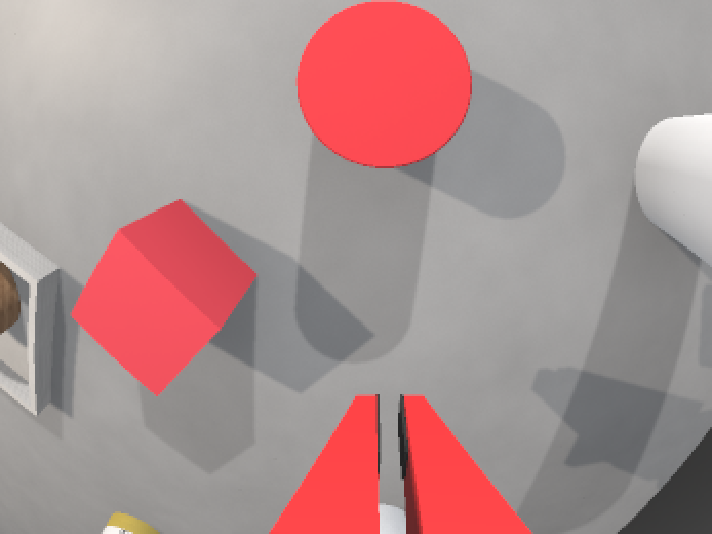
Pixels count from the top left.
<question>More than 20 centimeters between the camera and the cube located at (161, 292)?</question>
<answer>no</answer>
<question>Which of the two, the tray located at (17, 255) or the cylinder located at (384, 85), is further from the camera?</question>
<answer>the tray</answer>
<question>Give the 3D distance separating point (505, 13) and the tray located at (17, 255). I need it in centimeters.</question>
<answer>24.3 centimeters</answer>
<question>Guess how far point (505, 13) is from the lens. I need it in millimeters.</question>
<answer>116 millimeters</answer>
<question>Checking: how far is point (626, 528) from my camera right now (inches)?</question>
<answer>54.2 inches</answer>
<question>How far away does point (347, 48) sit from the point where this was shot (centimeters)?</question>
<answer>8.8 centimeters</answer>
